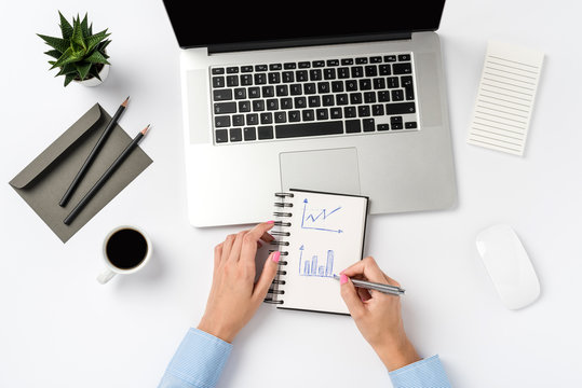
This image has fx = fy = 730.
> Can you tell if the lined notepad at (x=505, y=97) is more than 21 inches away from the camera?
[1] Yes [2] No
[1]
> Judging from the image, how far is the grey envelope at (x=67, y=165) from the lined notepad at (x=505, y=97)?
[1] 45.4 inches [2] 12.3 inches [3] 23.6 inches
[3]
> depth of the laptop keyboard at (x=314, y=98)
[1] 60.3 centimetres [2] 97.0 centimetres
[2]
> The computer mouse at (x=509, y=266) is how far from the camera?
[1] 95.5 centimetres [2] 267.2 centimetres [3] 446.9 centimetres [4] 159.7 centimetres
[1]
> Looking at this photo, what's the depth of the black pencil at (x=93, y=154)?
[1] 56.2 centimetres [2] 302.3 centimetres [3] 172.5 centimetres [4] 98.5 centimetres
[4]
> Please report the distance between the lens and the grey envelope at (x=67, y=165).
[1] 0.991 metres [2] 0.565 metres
[1]
